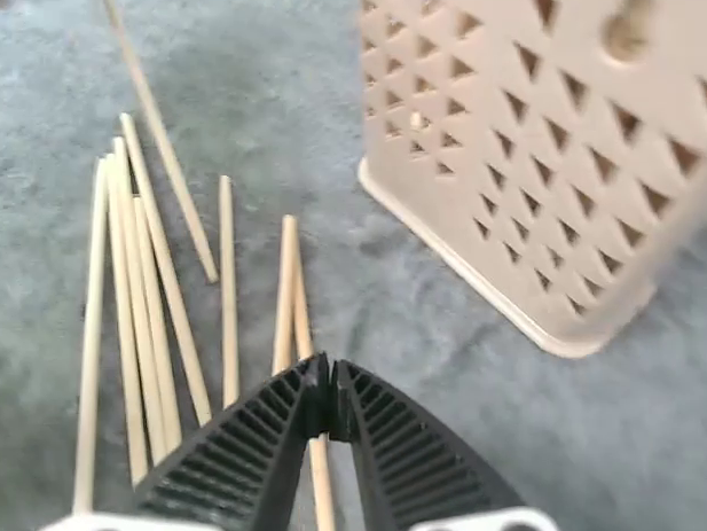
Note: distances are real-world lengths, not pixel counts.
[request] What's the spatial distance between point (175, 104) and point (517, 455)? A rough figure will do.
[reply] Looks like 251 millimeters.
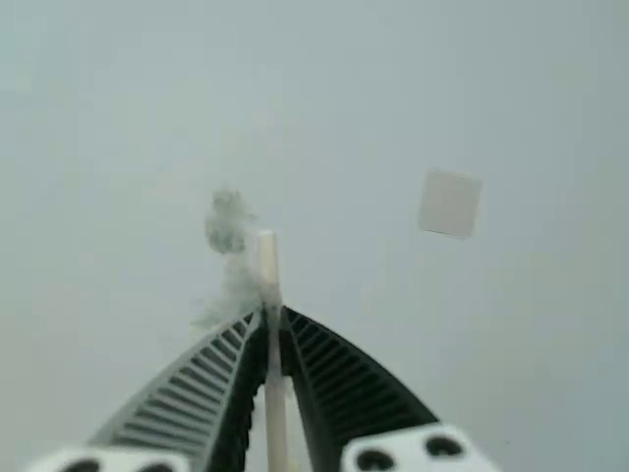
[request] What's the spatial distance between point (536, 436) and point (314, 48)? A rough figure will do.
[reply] Looks like 429 millimeters.
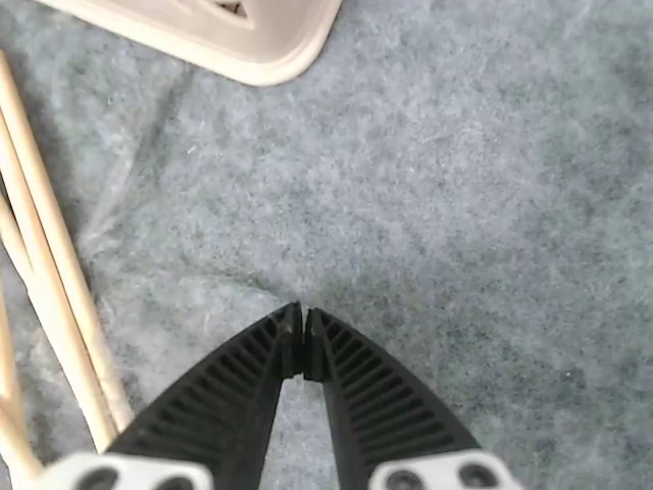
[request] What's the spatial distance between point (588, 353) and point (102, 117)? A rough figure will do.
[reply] Looks like 160 millimeters.
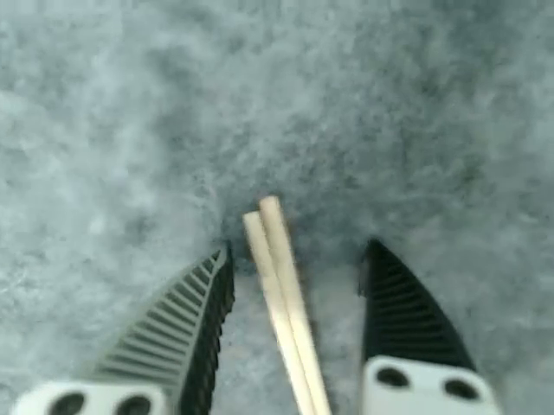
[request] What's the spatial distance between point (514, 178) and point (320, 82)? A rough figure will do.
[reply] Looks like 61 millimeters.
